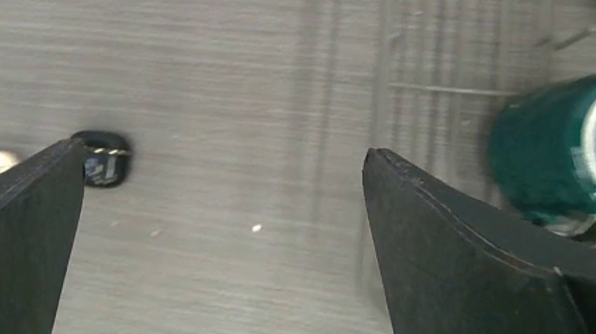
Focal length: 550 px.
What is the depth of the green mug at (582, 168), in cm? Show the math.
Physical size ≈ 7.3 cm
Edge pixels: (582, 78), (582, 218)
Apparent size = 218 − 78 = 140 px
Distance = focal length × physical size ÷ apparent size = 550 × 7.3 ÷ 140 = 28.7 cm
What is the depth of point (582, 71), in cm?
39.3
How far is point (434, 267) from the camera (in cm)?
9.9
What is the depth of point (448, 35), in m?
0.41
